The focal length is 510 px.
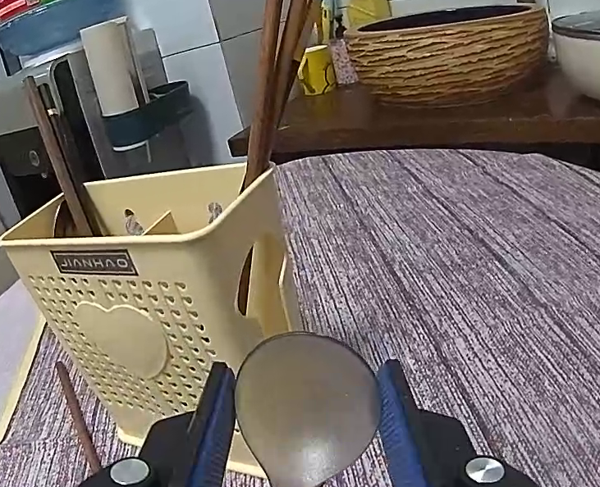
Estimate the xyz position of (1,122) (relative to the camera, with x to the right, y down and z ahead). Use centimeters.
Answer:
(-60.5, -24.6, 87.5)

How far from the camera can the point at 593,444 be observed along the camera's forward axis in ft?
0.708

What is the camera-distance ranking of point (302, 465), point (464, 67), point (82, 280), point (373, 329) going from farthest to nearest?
point (464, 67) → point (373, 329) → point (82, 280) → point (302, 465)

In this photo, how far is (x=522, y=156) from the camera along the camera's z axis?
0.549 metres

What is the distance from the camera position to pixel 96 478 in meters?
0.075

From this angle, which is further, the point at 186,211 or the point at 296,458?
the point at 186,211

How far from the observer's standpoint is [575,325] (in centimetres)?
29.6

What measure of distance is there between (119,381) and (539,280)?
296 millimetres

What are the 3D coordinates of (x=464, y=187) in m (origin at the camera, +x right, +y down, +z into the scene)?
(0.173, -0.060, 0.513)

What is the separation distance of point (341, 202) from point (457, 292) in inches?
8.41

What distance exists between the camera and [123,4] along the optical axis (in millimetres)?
949

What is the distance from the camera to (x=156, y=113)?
867mm

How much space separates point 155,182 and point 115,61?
63.7cm

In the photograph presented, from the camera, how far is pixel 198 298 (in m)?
0.193

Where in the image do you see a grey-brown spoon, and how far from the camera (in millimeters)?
[304, 407], 116 millimeters

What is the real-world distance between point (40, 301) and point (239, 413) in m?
0.179

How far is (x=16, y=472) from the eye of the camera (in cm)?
28.4

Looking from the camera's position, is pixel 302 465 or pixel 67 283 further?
pixel 67 283

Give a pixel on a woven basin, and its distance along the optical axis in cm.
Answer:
(447, 54), 71.3 cm
